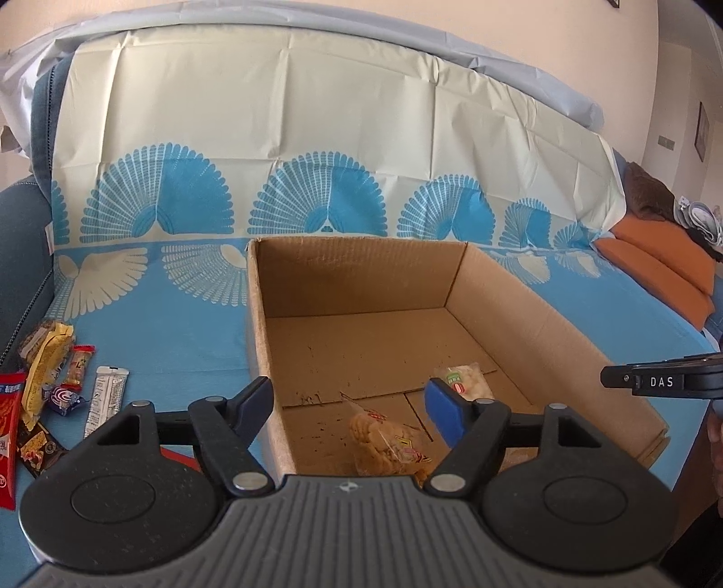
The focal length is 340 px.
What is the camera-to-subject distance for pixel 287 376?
32.2 centimetres

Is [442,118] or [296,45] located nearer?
[296,45]

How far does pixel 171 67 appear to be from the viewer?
1.317 feet

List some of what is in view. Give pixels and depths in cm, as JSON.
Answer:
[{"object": "cardboard box", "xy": [506, 294], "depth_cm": 36.3}]

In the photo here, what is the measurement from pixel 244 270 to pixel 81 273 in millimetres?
293

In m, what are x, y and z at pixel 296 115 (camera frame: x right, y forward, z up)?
(-0.097, 0.522, 0.329)

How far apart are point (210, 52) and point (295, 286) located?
44.7 centimetres

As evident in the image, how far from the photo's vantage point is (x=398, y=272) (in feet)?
1.354

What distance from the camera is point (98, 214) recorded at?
0.421m

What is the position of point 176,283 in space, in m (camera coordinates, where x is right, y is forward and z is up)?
(-0.265, 0.462, 0.029)

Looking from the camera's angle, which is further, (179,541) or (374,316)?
(374,316)

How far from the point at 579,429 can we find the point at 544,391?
0.275 m

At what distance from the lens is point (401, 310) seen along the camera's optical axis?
44.9 cm

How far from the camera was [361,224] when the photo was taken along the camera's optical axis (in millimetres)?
642

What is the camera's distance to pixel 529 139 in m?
0.739

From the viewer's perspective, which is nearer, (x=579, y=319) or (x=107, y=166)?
(x=107, y=166)

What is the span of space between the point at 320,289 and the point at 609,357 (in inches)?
20.76

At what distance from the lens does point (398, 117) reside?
597 millimetres
